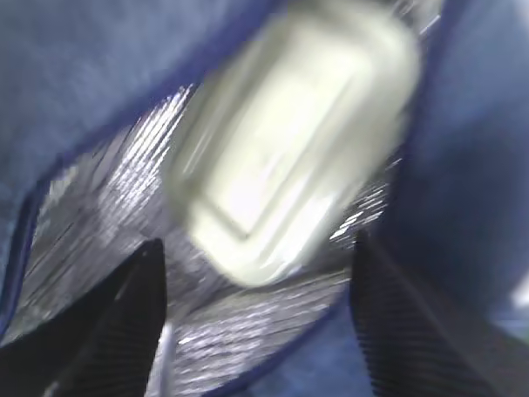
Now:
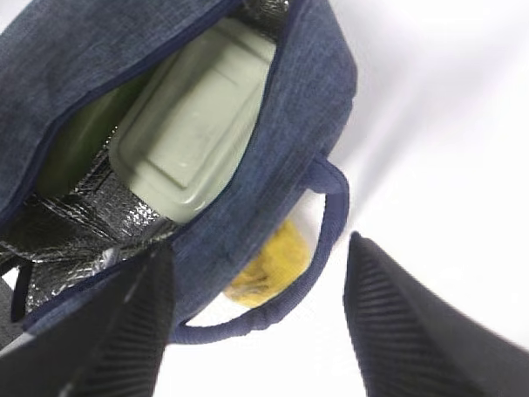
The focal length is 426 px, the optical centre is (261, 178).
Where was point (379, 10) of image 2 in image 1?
out of view
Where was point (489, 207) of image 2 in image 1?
out of view
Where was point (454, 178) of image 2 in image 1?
out of view
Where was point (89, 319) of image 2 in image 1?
on the gripper
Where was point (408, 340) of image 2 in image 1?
on the gripper
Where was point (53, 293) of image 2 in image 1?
hidden
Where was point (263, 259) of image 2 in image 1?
hidden
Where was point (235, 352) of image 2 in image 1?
out of view
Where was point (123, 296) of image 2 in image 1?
on the gripper
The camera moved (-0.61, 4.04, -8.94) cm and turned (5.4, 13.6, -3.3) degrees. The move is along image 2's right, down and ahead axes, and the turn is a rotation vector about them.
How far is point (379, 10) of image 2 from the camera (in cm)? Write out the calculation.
Match in image 1: out of view, so can't triangulate
Depth by eye ≈ 34.9 cm
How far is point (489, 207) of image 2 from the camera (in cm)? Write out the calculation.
Match in image 1: out of view, so can't triangulate
Depth by eye ≈ 32.6 cm
